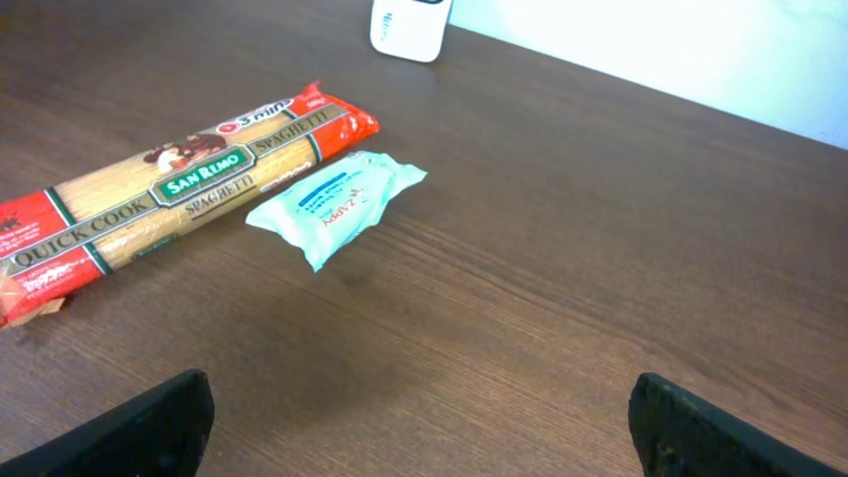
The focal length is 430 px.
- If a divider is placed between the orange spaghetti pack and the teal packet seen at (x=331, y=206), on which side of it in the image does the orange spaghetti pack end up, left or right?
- Left
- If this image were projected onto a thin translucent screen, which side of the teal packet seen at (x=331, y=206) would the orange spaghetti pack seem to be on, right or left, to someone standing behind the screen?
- Right
